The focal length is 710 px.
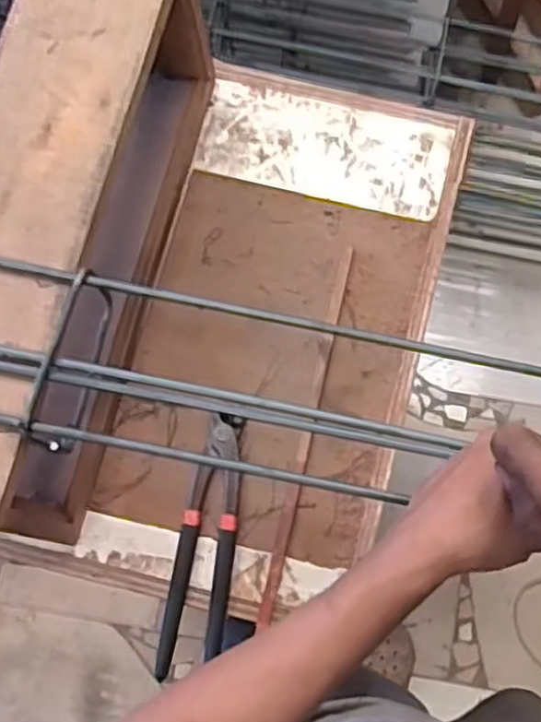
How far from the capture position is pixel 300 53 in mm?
1473

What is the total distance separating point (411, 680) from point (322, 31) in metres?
1.283

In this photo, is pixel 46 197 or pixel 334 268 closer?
pixel 46 197

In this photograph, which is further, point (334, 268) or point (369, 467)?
point (334, 268)

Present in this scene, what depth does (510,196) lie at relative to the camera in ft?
5.289

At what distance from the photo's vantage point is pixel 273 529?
0.574 meters

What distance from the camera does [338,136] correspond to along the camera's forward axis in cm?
69.5

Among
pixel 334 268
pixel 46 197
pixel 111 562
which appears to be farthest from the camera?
pixel 334 268

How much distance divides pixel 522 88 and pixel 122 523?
1.538 metres

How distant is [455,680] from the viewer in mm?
1349

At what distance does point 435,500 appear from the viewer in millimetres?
365

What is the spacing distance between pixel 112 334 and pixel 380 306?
231mm

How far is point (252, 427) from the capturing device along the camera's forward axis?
0.607 meters

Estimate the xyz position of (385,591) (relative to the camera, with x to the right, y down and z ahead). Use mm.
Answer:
(60, 119, 347)

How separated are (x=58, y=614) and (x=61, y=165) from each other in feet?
3.886

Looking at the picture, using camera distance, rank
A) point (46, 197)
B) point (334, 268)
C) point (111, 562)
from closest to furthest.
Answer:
point (46, 197), point (111, 562), point (334, 268)

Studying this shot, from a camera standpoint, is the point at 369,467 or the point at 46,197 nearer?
the point at 46,197

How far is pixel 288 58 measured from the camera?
58.21 inches

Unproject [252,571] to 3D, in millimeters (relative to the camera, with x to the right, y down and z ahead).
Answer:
(-13, 174, 565)

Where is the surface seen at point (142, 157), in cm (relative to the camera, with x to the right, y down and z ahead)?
(-10.9, -17.4, 66.7)

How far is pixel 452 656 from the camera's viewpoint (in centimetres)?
135.9

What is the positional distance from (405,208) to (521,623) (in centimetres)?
104.3

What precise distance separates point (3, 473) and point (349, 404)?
0.932 ft
